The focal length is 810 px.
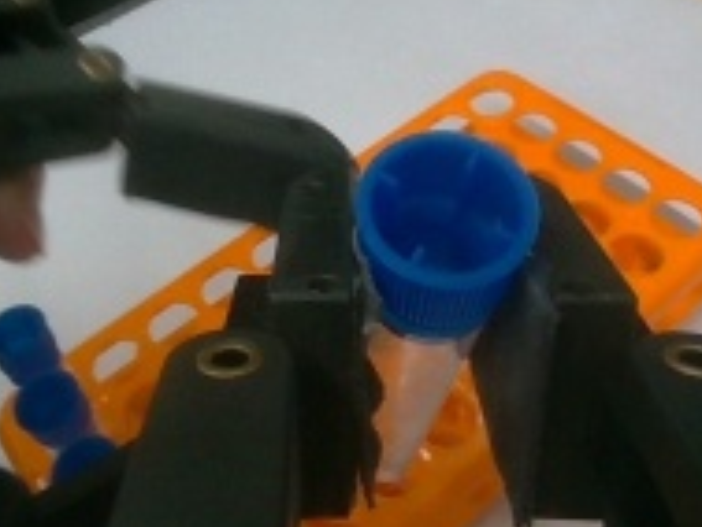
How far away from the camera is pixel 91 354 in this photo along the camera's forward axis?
281mm

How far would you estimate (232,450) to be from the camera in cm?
6.0

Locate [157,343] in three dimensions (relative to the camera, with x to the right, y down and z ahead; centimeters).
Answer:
(-6.7, 2.7, 28.4)

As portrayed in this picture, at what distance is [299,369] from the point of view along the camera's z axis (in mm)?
77

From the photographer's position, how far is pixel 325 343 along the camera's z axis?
0.076m

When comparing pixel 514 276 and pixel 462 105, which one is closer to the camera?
pixel 514 276

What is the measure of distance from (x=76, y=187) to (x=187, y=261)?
0.083 meters

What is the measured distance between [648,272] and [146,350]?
0.569 ft

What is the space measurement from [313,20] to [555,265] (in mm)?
408

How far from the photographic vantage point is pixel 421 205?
9.1 centimetres

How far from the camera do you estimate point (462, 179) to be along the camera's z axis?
88 mm

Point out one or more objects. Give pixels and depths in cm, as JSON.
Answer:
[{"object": "orange rack", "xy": [603, 202], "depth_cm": 29.4}]

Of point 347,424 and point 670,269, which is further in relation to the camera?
point 670,269

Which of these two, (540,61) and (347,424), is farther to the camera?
(540,61)

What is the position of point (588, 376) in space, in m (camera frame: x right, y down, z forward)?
(0.022, 0.010, 0.077)

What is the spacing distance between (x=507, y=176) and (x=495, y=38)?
369mm

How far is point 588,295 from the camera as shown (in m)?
0.075

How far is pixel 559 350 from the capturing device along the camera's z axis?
0.249ft
